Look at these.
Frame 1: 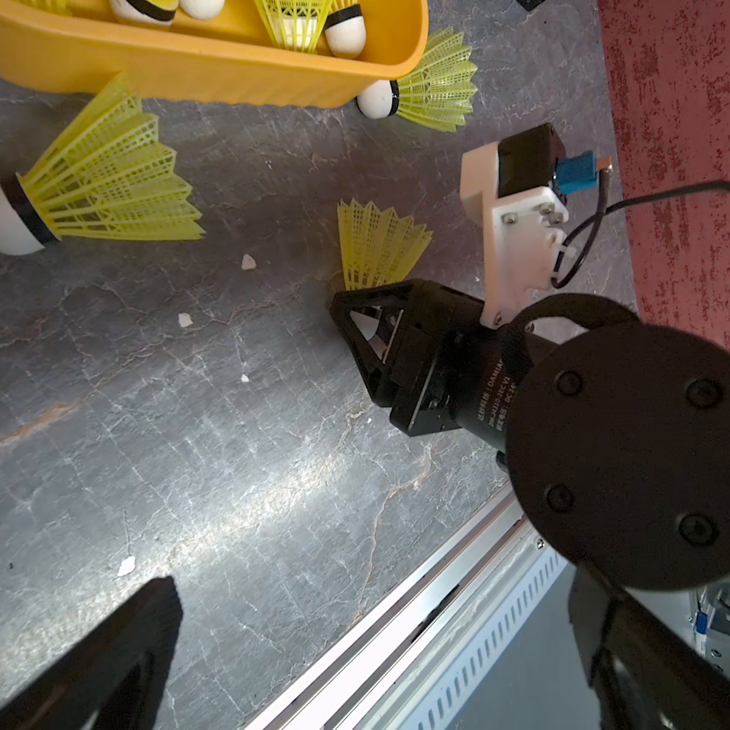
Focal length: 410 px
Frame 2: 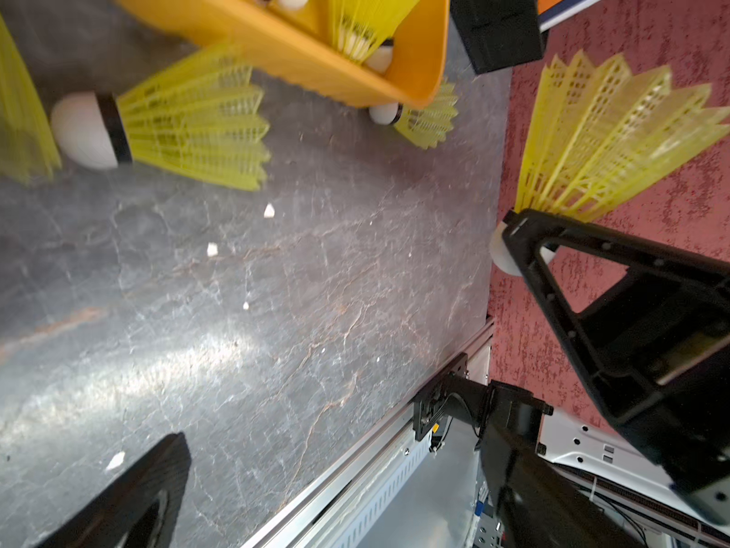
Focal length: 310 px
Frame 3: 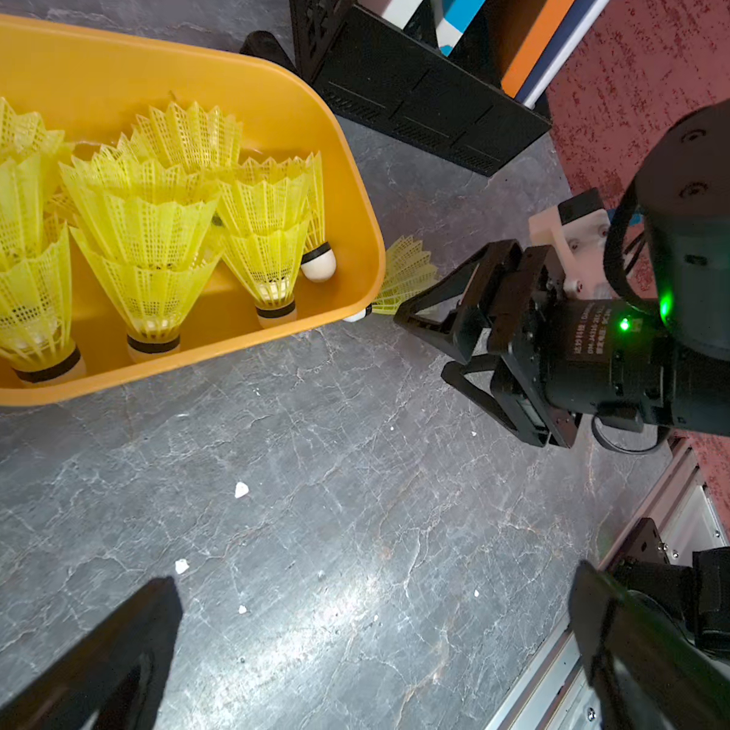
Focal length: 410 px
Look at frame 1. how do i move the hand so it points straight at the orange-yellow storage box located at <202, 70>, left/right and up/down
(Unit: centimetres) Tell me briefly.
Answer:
7.6 centimeters to the left and 11.3 centimeters up, roughly.
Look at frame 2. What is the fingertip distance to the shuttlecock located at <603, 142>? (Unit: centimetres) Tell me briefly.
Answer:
Something like 13.7 centimeters.
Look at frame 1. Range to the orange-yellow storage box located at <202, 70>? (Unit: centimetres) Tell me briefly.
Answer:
Somewhere near 17.8 centimeters.
